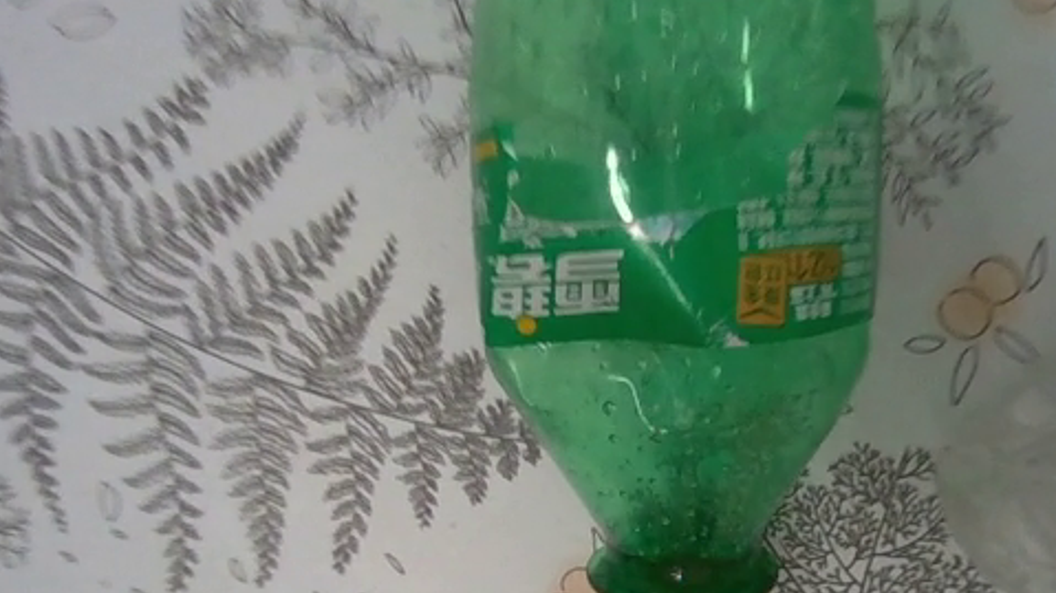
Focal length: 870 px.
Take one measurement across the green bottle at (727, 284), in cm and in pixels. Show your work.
Real size ≈ 5.6 cm
Edges: (479, 284), (874, 284)
Apparent size = 874 − 479 = 395 px
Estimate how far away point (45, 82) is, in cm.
17.8
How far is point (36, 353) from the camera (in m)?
0.18
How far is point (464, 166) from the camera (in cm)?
16.9
